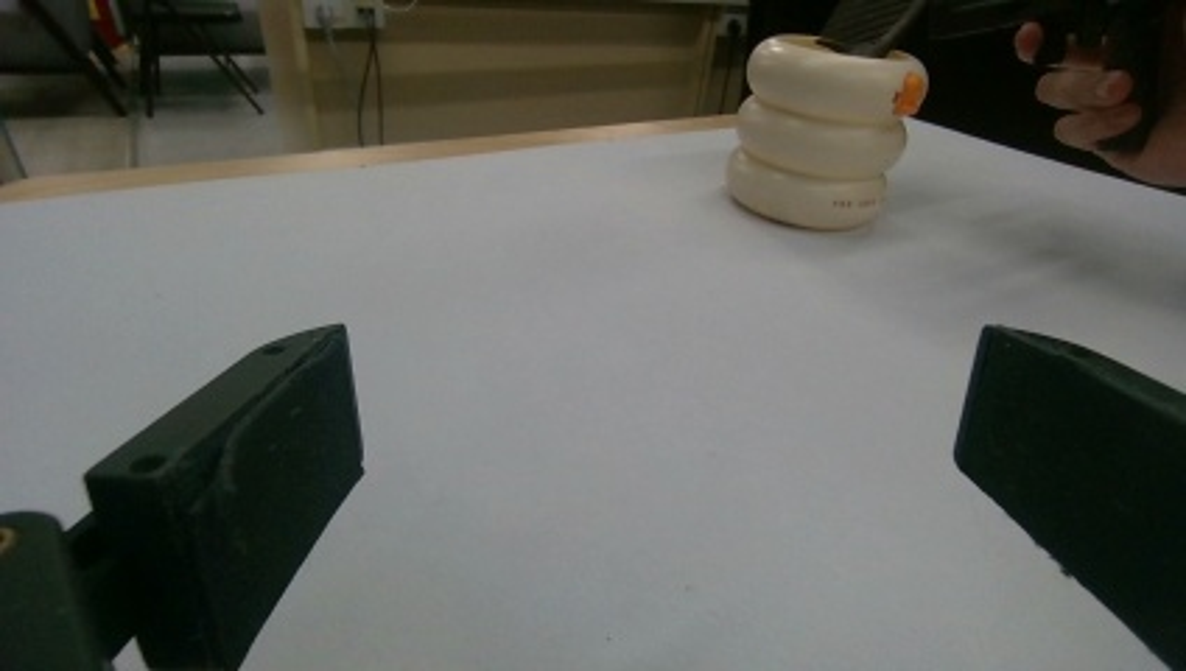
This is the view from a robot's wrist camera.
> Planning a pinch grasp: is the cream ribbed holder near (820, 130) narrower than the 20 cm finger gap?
Yes
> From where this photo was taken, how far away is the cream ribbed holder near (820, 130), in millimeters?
The depth is 344 mm.
